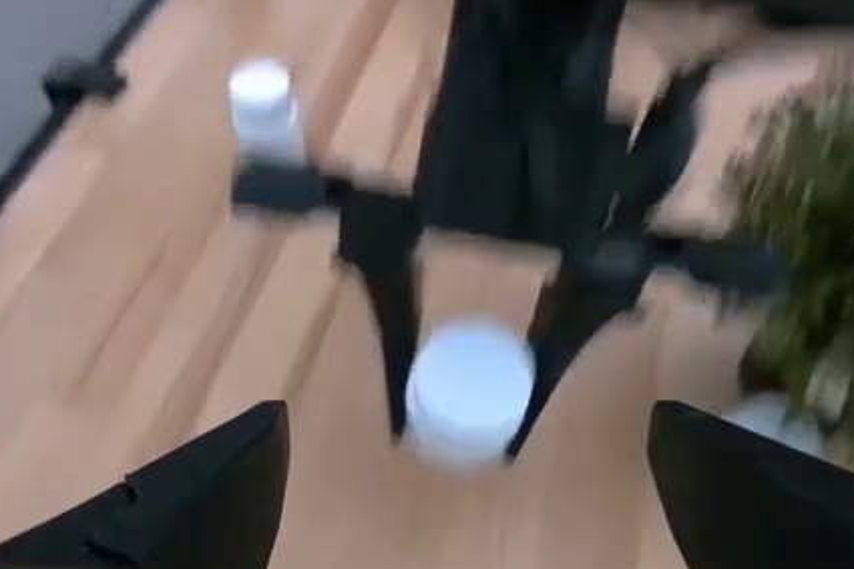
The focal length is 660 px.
In the depth comparison of the white cap located at <469, 389> and the bottle located at <264, 109>, the closer one is the white cap.
The Euclidean distance from the bottle located at <264, 109> to the white cap located at <469, 389> measures 24.6 cm.
The physical width of the white cap located at <469, 389> comes out to 3.5 cm.
